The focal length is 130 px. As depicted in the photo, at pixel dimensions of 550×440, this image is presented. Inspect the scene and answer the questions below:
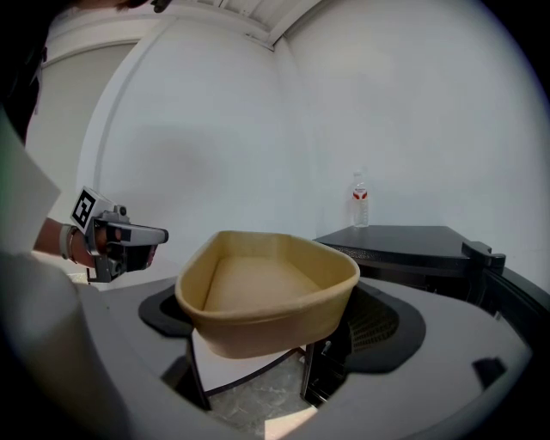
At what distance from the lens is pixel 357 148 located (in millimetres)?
488

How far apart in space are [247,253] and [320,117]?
80.2cm

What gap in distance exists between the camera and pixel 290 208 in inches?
29.22

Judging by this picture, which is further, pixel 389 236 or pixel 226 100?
pixel 226 100

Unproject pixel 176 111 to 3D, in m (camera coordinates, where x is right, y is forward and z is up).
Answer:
(-0.425, 0.384, 0.454)

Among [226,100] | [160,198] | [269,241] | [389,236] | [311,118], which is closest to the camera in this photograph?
[269,241]

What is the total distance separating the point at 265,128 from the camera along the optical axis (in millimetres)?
652

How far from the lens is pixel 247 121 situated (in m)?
0.58

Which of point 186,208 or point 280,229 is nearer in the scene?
point 186,208

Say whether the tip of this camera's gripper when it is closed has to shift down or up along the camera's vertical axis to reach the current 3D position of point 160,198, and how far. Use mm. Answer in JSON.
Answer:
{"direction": "up", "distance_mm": 120}

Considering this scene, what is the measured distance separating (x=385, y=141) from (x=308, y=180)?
40.8 centimetres

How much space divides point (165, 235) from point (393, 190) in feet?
2.29

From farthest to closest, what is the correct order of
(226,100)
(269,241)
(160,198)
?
(226,100) > (160,198) > (269,241)

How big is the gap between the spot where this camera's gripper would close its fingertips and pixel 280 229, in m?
0.59

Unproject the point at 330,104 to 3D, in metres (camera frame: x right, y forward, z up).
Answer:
(0.297, 0.540, 0.605)

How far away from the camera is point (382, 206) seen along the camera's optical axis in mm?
440

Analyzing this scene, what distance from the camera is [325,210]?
0.67 meters

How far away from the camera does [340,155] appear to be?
560 millimetres

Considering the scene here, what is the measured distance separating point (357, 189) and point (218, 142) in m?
0.62

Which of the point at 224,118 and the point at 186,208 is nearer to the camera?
the point at 186,208

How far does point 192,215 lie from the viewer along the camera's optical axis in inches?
17.72

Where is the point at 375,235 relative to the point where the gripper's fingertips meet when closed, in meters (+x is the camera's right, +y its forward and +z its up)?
(0.287, 0.201, 0.001)

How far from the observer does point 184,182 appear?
1.412 feet

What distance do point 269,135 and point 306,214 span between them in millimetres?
494

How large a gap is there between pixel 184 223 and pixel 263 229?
0.35m

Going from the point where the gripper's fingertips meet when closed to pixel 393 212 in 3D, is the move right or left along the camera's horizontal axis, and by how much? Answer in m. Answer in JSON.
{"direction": "right", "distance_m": 0.471}

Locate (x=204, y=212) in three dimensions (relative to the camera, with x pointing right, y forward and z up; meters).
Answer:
(-0.279, 0.478, 0.015)
